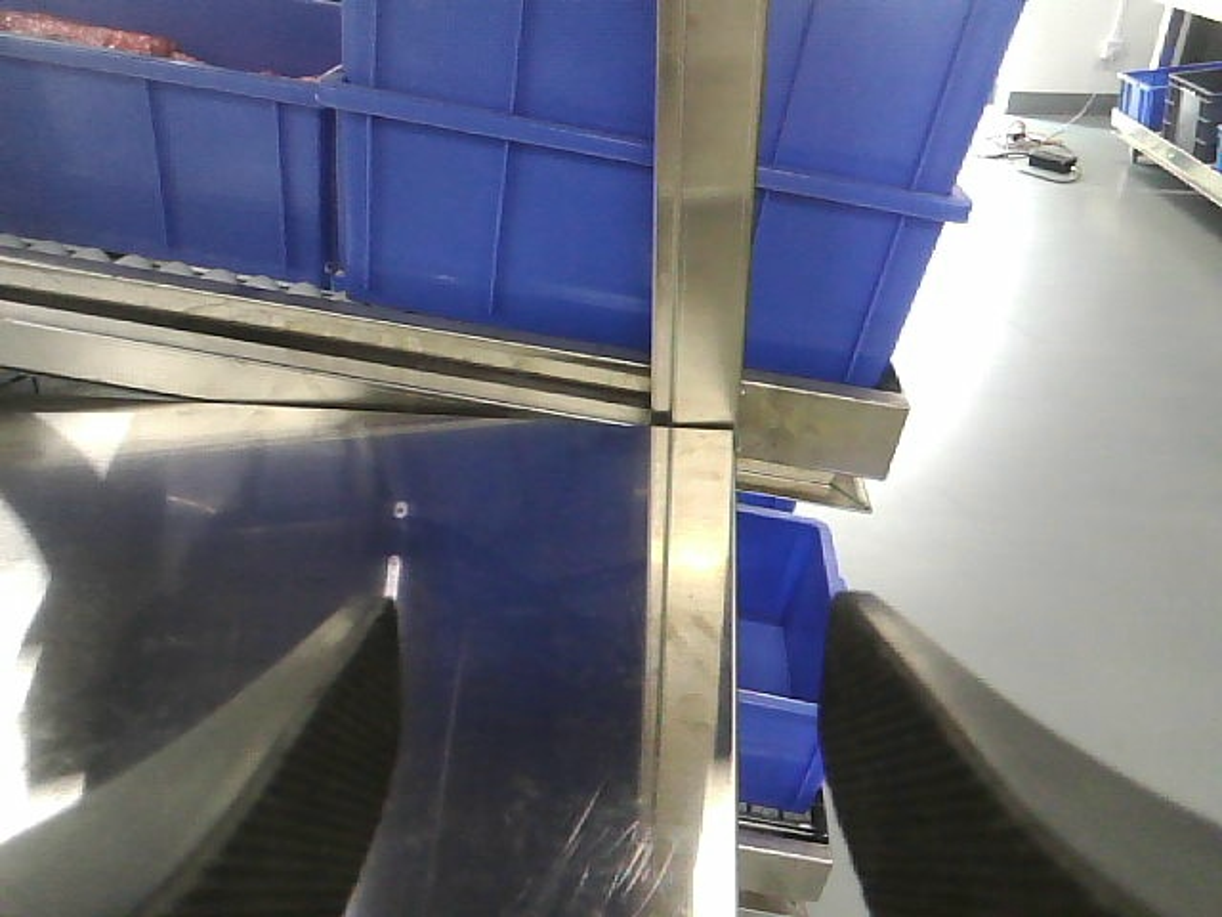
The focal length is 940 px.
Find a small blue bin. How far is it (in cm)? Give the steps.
Position in the image: (791, 581)
Opposite edges: (790, 514), (790, 810)
Size in the image = 810 − 514 = 296 px
Physical size ≈ 40.5 cm
Distance = focal length × physical size / size in the image = 940 × 40.5 / 296 = 128.6 cm
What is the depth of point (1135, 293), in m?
3.027
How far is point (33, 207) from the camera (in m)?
0.808
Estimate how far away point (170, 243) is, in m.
0.811
